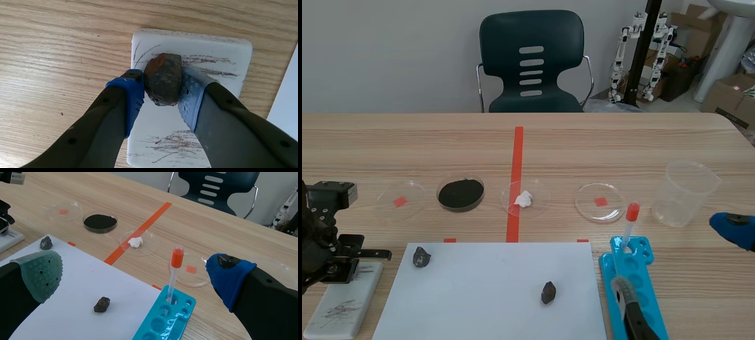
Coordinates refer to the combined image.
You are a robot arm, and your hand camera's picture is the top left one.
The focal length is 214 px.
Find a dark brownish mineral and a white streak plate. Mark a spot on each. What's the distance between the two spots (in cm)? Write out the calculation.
Dark brownish mineral: at (163, 79), depth ≈ 12.6 cm
White streak plate: at (188, 155), depth ≈ 14.3 cm
Offset across the image ≈ 5.5 cm
Depth offset = 14.3 - 12.6 = 1.7 cm
Straight-line distance = √(offset across the image² + depth offset²) = √(5.5² + 1.7²) = 5.8 cm
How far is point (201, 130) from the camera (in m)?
0.117
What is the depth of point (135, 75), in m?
0.124
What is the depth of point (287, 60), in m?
0.115
